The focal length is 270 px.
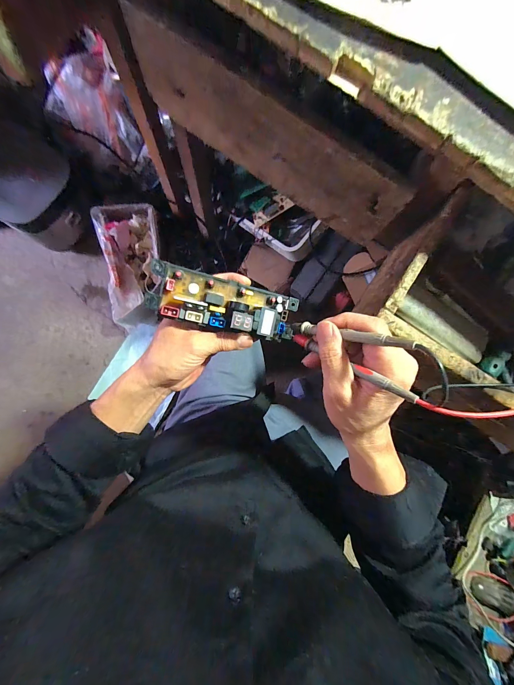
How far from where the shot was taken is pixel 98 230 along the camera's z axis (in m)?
0.843

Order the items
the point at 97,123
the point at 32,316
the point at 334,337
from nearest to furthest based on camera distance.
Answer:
the point at 334,337
the point at 97,123
the point at 32,316

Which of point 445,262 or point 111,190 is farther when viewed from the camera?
point 111,190

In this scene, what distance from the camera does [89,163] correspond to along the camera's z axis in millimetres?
855

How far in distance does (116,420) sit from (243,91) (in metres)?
0.402

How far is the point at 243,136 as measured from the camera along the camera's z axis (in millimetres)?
388

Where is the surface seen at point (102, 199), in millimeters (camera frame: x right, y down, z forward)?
(-518, -480, 919)

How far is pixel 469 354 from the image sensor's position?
376mm

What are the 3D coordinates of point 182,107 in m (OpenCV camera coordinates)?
(-0.107, -0.339, 0.395)

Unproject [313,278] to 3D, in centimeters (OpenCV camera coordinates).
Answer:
(16.0, -18.3, 77.6)

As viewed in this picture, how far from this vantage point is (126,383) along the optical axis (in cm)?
28.8

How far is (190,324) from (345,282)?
21.18 inches

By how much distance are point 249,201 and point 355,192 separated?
18.49 inches

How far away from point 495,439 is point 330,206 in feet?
2.194

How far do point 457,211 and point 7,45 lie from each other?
633mm

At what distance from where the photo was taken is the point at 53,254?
3.300 feet

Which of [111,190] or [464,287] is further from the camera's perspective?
[111,190]

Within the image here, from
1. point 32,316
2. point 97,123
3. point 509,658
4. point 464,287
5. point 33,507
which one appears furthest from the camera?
point 32,316

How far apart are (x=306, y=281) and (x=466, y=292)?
0.431 meters

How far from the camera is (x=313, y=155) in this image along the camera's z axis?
1.113 feet

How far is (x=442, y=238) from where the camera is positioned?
1.263ft

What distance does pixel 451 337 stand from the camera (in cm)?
37.2

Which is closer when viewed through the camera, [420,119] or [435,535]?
[420,119]
